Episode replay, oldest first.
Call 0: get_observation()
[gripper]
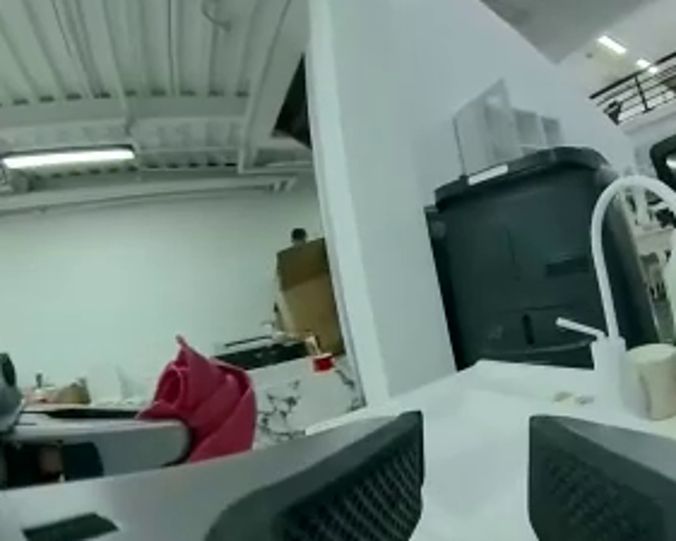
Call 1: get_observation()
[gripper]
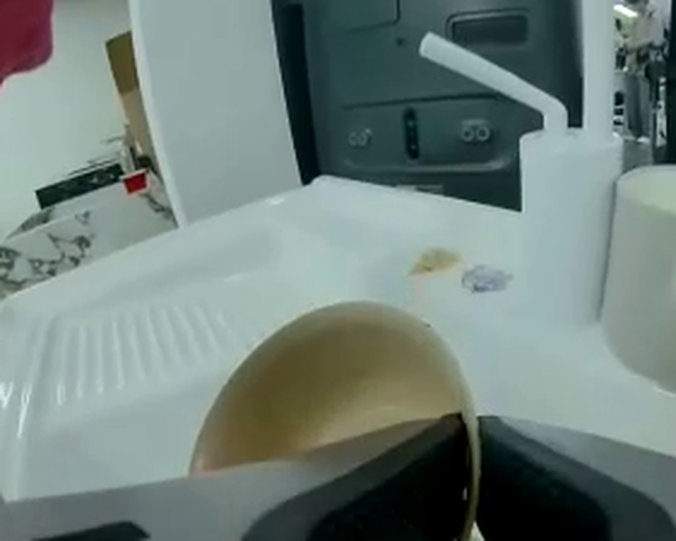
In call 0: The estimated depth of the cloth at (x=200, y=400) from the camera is 0.23 meters.
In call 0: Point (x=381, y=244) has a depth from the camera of 1.09 meters.
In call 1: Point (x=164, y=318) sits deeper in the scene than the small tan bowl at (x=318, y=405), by 0.23 meters.
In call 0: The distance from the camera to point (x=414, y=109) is 2.30 meters.
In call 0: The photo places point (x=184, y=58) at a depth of 2.60 meters.
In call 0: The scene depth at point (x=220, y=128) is 3.72 meters.
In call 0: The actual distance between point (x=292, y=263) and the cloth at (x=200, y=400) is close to 1.95 meters.
